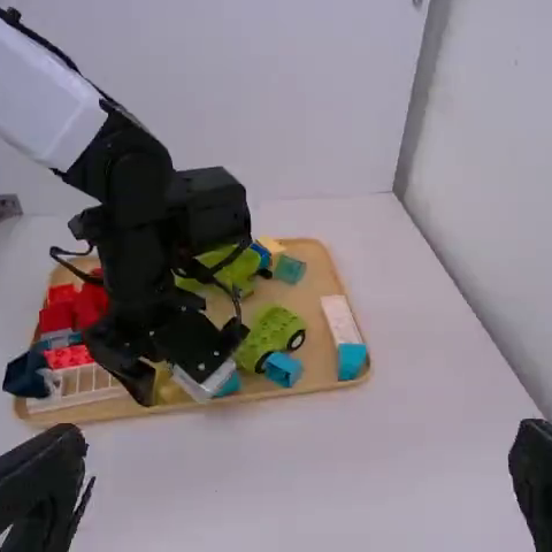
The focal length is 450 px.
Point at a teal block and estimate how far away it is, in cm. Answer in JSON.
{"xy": [351, 353], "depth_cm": 49.1}
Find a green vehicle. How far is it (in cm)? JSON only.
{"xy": [277, 330], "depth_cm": 51.9}
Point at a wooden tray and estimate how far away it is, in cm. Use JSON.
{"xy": [317, 353], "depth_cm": 52.9}
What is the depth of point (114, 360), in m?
0.384
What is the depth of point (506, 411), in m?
0.487
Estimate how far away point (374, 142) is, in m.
0.754
